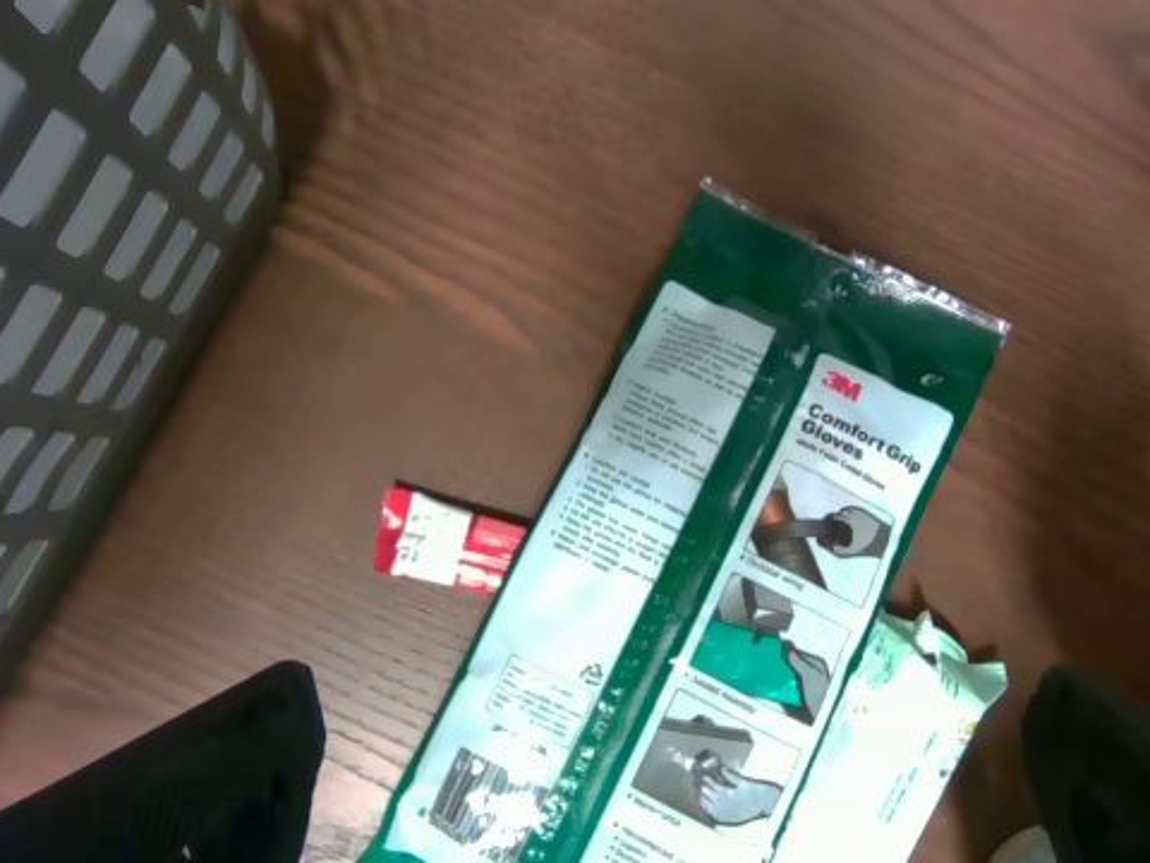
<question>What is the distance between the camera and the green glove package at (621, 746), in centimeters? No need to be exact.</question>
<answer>It's roughly 28 cm from the lens.</answer>
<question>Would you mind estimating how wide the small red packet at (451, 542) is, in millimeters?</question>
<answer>My estimate is 32 mm.</answer>
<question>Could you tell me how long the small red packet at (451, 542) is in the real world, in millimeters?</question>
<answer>Around 52 mm long.</answer>
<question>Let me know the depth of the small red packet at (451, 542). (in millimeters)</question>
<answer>That's 304 mm.</answer>
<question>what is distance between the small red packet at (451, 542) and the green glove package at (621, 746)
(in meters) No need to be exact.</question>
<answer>approx 0.10 m</answer>
